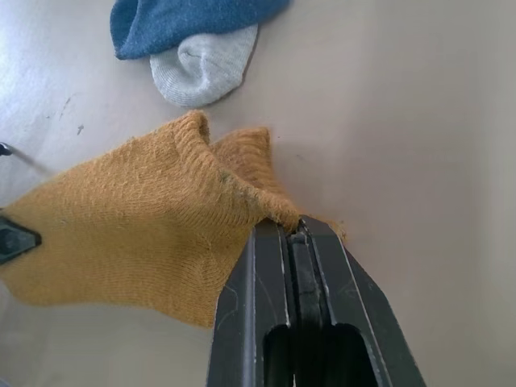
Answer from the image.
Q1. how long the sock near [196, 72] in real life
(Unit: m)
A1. 0.066

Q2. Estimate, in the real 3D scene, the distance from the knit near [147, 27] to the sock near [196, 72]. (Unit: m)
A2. 0.058

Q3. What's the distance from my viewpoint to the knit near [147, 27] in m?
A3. 0.216

